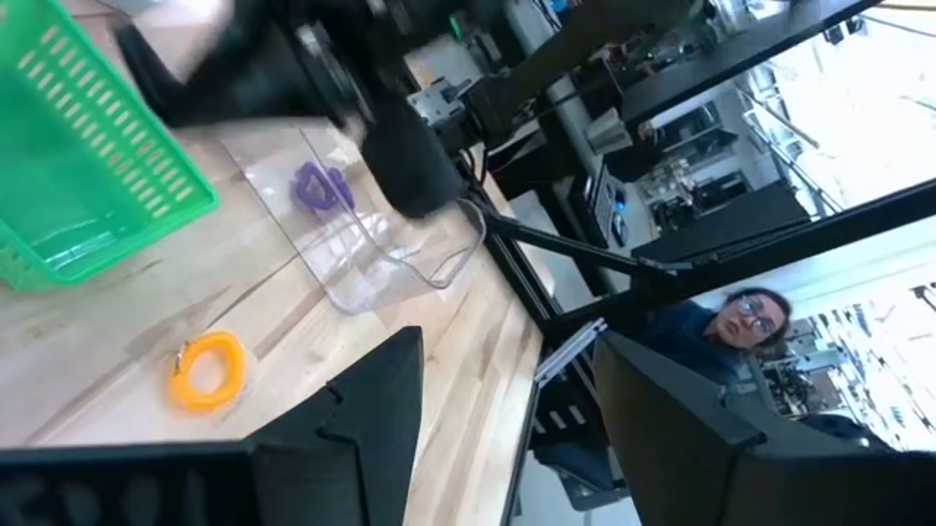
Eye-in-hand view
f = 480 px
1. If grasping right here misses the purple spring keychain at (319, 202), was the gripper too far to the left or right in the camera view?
right
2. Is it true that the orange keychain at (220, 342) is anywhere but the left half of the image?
no
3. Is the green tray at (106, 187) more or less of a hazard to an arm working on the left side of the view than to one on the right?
more
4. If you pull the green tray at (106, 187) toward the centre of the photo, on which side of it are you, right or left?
right
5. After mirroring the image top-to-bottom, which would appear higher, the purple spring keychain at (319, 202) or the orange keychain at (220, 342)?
the orange keychain
